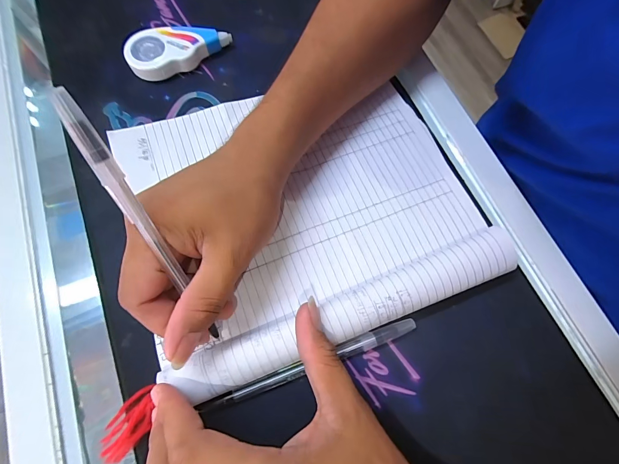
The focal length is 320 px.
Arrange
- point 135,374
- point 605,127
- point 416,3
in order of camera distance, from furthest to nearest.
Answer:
1. point 416,3
2. point 135,374
3. point 605,127

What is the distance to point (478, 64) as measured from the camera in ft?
5.58

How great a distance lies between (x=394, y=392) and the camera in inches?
8.55

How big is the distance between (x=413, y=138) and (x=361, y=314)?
157 mm

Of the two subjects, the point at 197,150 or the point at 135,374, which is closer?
the point at 135,374

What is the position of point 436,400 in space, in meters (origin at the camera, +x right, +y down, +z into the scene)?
(0.086, 0.113, 0.217)

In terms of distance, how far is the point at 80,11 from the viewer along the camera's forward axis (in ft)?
1.01

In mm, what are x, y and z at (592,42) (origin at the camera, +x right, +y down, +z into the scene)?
(155, -104, 177)

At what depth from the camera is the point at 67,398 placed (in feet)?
0.71

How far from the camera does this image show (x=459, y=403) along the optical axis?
216 mm

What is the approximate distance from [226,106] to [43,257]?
0.18 meters

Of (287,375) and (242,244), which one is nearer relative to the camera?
(242,244)

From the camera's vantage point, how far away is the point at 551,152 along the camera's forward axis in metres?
0.22

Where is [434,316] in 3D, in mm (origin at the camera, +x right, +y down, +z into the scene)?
(92, 62, 237)

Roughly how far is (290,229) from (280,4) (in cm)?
24.5

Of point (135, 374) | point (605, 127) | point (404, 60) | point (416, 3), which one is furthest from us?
point (404, 60)

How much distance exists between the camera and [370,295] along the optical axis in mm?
213

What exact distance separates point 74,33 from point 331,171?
273 millimetres

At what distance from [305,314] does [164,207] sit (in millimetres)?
100

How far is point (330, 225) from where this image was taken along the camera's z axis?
0.795ft

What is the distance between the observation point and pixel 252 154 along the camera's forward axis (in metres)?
0.20

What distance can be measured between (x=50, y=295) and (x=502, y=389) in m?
0.33

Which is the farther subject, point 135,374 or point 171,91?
point 171,91
